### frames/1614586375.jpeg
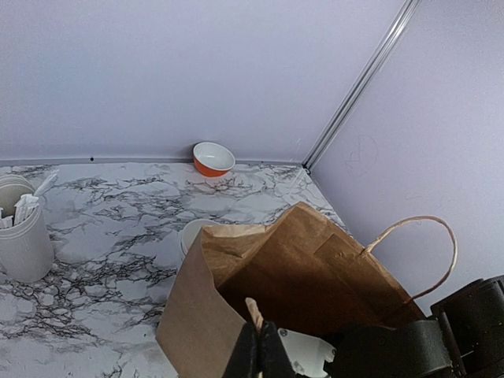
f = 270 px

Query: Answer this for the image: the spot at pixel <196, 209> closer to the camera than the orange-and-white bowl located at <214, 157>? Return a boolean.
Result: true
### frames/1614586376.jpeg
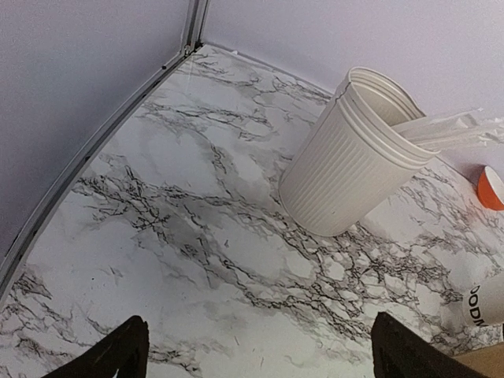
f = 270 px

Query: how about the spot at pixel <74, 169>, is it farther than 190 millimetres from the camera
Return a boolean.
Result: true
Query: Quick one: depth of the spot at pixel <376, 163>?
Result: It's 192 millimetres away.
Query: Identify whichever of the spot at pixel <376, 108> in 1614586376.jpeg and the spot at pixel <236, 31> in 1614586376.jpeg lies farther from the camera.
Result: The spot at pixel <236, 31> in 1614586376.jpeg is the more distant one.
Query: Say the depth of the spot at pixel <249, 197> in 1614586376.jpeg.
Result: The camera is 291 millimetres from the spot at pixel <249, 197> in 1614586376.jpeg.
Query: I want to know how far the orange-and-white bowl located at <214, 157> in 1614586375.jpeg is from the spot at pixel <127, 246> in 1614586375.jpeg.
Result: Looks like 365 millimetres.
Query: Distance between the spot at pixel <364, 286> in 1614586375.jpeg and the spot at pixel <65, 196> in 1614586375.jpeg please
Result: Looks like 577 millimetres.
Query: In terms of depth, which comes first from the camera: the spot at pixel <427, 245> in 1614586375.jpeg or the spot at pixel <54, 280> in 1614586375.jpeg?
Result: The spot at pixel <54, 280> in 1614586375.jpeg.
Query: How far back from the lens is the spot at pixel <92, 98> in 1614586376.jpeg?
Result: That's 278 millimetres.
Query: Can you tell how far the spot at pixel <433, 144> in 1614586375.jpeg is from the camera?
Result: 635 millimetres.
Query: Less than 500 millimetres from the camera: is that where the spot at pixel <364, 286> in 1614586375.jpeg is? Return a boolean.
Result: true
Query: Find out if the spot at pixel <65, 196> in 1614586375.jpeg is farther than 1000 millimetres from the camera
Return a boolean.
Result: false
